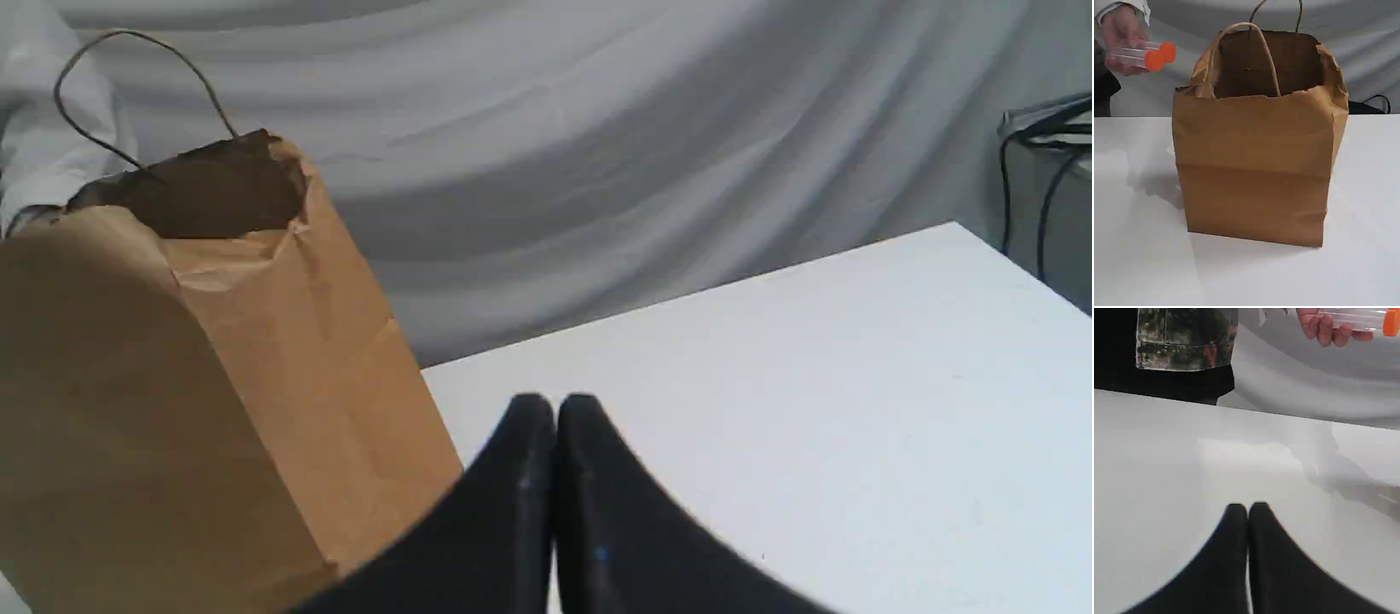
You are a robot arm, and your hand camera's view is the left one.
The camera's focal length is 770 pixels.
How big is the gap between the gripper tips and the bag at (213, 385), in inches? Return JSON.

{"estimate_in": 10.4}

